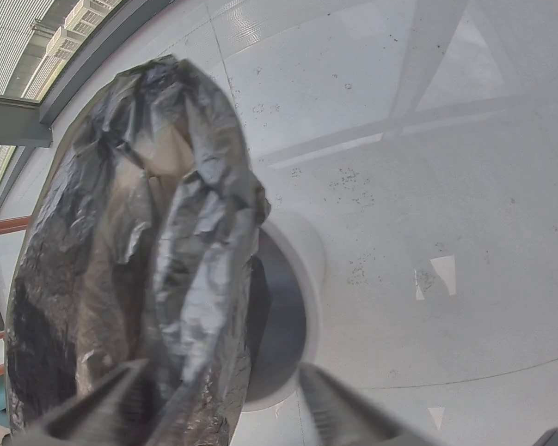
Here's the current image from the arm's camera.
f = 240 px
Is the spot at column 279, row 170 farther from the camera than the spot at column 259, row 388? Answer yes or no. Answer: Yes.
What is the depth value of the spot at column 295, row 143? [centimeters] Roughly is fine. Answer: I'd say 40 cm.
Compute the depth of the spot at column 292, row 159 in camera coordinates. [centimeters] Roughly is fine. Answer: About 40 cm.
Tell me if the spot at column 406, row 174 is beyond 60 cm from the camera. Answer yes or no. Answer: No.
Give me the range from the camera to the spot at column 390, row 74. [centimeters] Roughly is fine. Answer: About 34 cm from the camera.
Guess how far the spot at column 322, row 204 is from the lens. [centimeters] Roughly is fine. Answer: Depth: 40 cm.
distance the spot at column 406, row 174 and the spot at column 322, row 204
[centimeters] Roughly is fine. Answer: Close to 14 cm.
